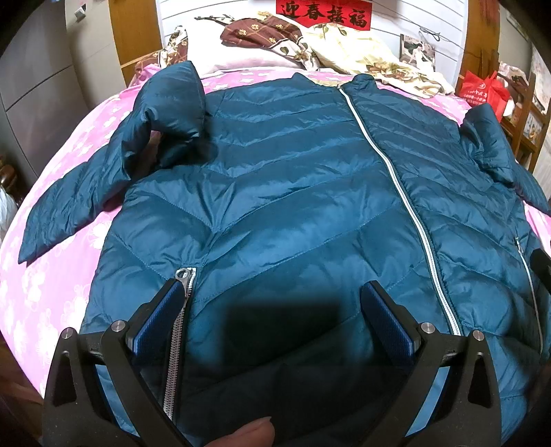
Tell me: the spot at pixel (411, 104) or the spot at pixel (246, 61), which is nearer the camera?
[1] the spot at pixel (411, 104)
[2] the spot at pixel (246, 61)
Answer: 1
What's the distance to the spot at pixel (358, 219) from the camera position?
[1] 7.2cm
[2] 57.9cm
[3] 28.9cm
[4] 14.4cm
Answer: 4
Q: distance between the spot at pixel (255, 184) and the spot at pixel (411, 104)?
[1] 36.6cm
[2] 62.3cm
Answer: 1
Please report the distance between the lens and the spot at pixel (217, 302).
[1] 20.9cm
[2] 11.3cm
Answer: 2
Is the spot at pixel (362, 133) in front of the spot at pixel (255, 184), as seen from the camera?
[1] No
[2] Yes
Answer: 1
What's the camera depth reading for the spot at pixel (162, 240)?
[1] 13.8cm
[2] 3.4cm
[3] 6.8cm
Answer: 1
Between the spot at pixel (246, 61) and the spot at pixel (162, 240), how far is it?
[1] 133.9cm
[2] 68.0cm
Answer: 2
